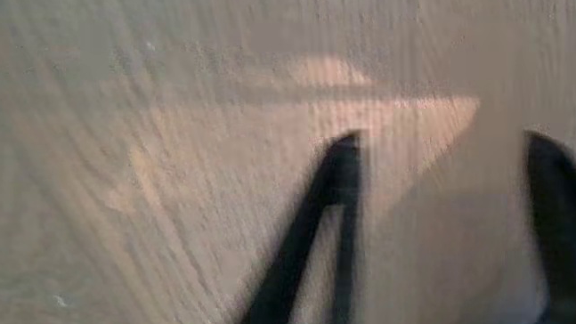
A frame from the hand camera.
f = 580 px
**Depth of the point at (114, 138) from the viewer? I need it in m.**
Depth: 0.386 m.

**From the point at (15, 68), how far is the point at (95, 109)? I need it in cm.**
I get 4.5 cm.

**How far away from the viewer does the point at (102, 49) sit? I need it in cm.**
I'd estimate 34.8 cm.

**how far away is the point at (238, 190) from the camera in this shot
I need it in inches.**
16.8 in from the camera.

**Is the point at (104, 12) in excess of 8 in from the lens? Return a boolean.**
True

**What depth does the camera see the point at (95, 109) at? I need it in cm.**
Maybe 37.2 cm.

